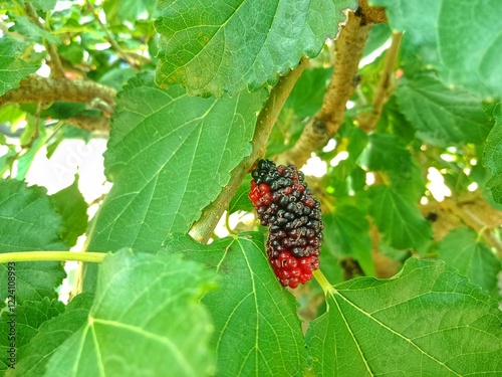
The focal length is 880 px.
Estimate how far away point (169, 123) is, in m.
0.216
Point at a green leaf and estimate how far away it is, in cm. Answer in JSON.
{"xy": [168, 161], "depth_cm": 21.0}
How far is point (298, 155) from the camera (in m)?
0.275
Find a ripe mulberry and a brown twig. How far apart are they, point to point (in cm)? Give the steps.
Ripe mulberry: pixel (288, 220), depth: about 19.1 cm
Brown twig: pixel (248, 162), depth: about 19.6 cm
Gap across the image: about 1.6 cm
Depth gap = 19.6 - 19.1 = 0.5 cm
Straight-line distance = sqrt(gap across the image^2 + depth gap^2) = sqrt(1.6^2 + 0.5^2) = 1.7 cm
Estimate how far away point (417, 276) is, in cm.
19.4
